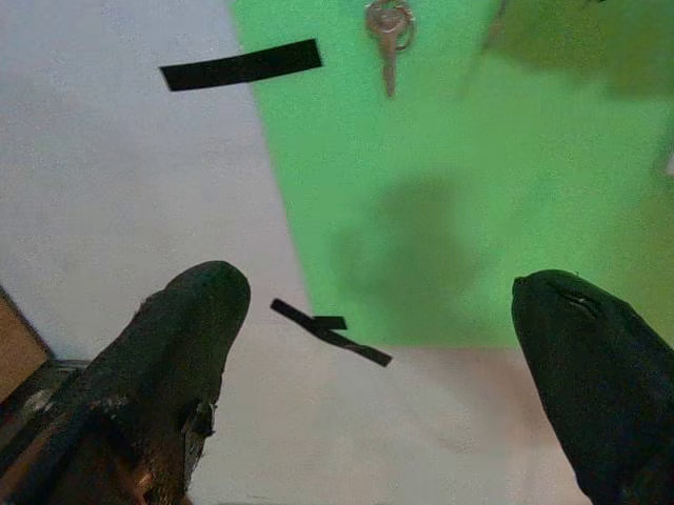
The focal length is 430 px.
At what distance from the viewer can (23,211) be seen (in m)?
0.370

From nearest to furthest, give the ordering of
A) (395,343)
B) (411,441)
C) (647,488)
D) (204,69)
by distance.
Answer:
(647,488), (204,69), (395,343), (411,441)

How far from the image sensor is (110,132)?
312 mm

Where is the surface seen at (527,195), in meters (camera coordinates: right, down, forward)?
(0.122, -0.039, 0.282)

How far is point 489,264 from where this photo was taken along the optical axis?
1.044 feet

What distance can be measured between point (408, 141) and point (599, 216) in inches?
5.33

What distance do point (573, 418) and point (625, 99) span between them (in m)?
0.232

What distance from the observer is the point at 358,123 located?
0.902ft

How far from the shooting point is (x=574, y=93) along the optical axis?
24.1 centimetres

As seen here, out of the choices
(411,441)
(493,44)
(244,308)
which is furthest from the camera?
(411,441)

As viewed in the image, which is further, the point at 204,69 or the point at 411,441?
the point at 411,441

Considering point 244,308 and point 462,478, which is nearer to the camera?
point 244,308

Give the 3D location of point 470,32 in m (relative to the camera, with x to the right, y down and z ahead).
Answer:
(0.071, -0.123, 0.235)

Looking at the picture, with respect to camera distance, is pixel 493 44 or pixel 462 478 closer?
pixel 493 44

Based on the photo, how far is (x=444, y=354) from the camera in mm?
380

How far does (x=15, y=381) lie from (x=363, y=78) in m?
0.450

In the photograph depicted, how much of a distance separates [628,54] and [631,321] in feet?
0.718

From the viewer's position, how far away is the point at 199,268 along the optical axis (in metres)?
0.092

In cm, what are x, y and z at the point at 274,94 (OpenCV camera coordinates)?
(-4.4, -10.3, 27.4)

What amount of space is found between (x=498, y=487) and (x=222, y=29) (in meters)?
0.519

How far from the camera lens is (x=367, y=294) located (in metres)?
0.357

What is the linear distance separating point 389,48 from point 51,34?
0.731 feet

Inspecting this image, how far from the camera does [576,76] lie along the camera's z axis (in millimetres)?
236
